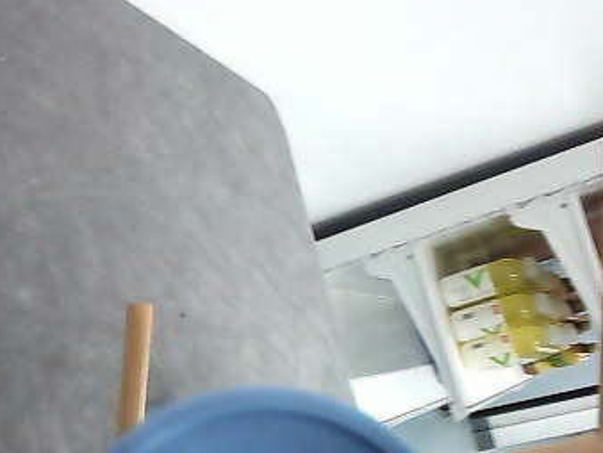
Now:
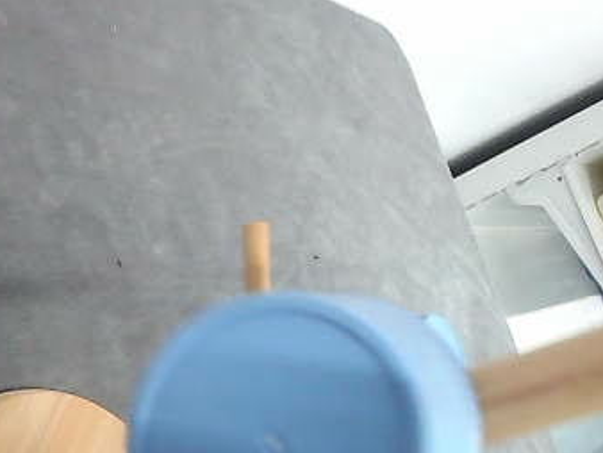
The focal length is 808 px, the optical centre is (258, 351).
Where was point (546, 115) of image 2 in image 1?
[403, 197]
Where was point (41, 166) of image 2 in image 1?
out of view
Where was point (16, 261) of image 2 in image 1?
out of view
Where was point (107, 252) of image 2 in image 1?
out of view
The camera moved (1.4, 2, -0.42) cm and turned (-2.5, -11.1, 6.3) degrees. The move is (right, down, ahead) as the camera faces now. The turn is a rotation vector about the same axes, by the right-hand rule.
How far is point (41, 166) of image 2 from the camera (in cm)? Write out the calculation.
Match in image 1: out of view, so can't triangulate
Depth ≈ 47.3 cm
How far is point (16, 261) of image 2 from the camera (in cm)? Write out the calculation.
Match in image 1: out of view, so can't triangulate
Depth ≈ 43.5 cm
